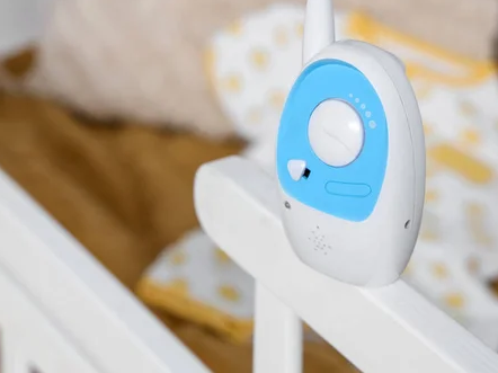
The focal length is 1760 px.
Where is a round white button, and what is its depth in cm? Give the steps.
Location: (336, 132)
Edge pixels: (329, 99), (343, 166)
Size in pixels = sqrt((343 - 329)^2 + (166 - 99)^2) = 68 px
Actual size: about 3.1 cm
Depth = focal length * actual size / size in pixels = 1760 * 3.1 / 68 = 80.2 cm
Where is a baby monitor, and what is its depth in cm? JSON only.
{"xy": [350, 157], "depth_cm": 79.5}
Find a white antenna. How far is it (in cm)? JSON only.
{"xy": [318, 20], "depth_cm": 82.6}
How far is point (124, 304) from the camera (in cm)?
98.8
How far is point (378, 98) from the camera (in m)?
0.78
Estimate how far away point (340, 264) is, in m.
0.83
